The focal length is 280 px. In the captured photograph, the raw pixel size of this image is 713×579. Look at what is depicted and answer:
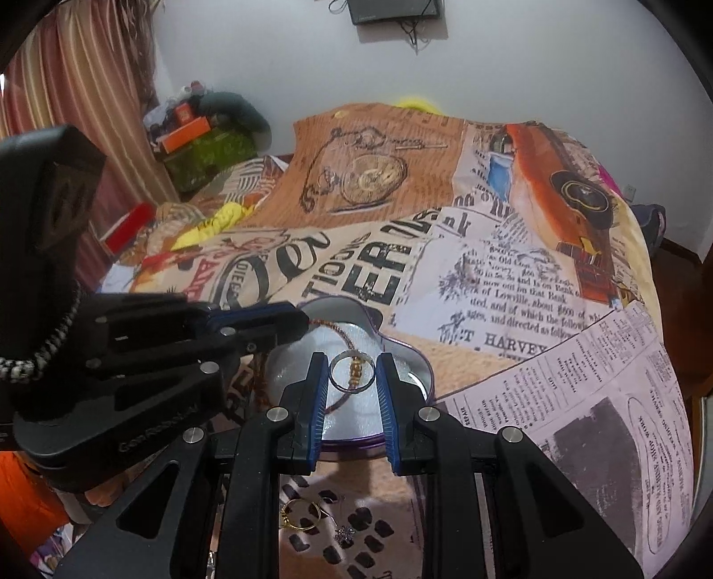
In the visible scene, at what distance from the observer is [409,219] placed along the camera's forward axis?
0.978ft

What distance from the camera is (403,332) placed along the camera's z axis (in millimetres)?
189

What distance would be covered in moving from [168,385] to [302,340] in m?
0.098

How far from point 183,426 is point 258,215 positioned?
0.527 meters

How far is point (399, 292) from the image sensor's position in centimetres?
21.2

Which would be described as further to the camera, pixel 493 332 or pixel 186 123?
pixel 186 123

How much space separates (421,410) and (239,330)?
85mm

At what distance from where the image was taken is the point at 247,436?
0.066 metres

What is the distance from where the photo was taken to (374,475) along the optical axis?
12.5 centimetres

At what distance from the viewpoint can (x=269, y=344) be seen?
0.411 ft

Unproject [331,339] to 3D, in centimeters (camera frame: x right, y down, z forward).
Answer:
(-0.9, 2.8, 16.7)

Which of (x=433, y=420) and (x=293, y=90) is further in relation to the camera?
(x=293, y=90)

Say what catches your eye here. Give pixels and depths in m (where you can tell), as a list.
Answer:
- small flower stud [346, 535]
- heart-shaped tin [403, 352]: 0.147 m
- bracelet [343, 333]
- silver ring [333, 375]

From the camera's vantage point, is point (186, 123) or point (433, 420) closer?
point (433, 420)

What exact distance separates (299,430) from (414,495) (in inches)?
3.48

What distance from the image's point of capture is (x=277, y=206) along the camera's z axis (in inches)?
21.12

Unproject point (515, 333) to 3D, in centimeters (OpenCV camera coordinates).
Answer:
(11.8, 2.7, 16.6)

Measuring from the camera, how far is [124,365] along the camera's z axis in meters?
0.074
